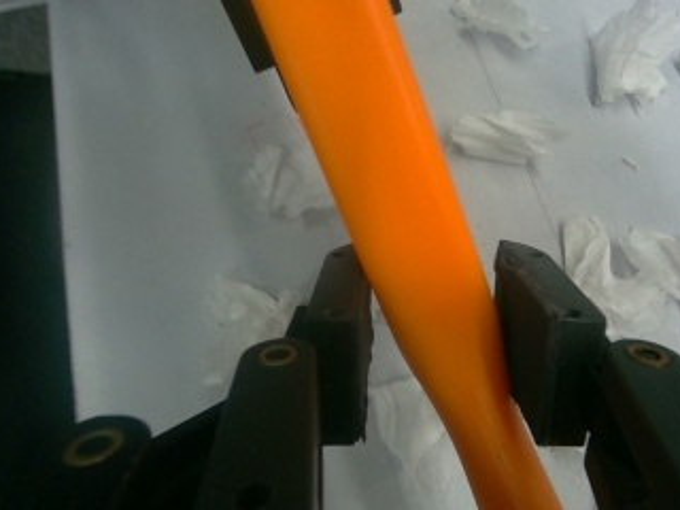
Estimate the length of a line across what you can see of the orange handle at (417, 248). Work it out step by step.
Real size ≈ 2.1 cm
Endpoints: (366, 269), (469, 229)
Apparent size = √((469 - 366)² + (269 - 229)²) = 110 px
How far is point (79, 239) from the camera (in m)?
0.192
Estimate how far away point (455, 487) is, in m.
0.166
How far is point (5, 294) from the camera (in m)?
0.230
